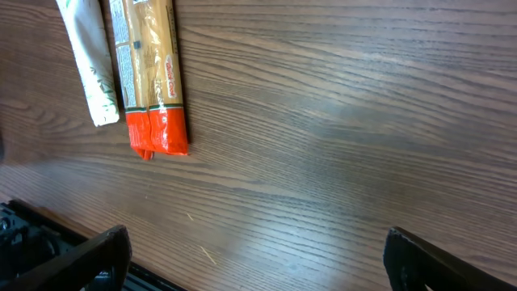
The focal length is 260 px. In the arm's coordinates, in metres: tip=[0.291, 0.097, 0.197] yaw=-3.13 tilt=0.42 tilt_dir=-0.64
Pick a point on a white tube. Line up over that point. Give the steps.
White tube: at (79, 11)
Going straight down, the gripper lands at: (320, 144)
Offset right in the picture: about -0.298 m
Offset up in the picture: about 0.155 m
Picture right, in the arm's axes = (cos(yaw), sin(yaw)) = (cos(-3.13), sin(-3.13)) = (-1.000, -0.012)
Picture up, in the arm's axes = (-sin(yaw), cos(yaw)) = (0.012, -1.000)
Move = offset right * picture right + offset up * picture up = -0.298 * (-1.000, -0.012) + 0.155 * (0.012, -1.000) = (0.300, -0.151) m
Goal = tip + move = (0.291, 0.097) + (0.300, -0.151) = (0.591, -0.054) m
Distance to move = sqrt(0.300^2 + (-0.151)^2) = 0.336 m
Lined up before the move (within 0.02 m)? 0.336 >= 0.02, so no
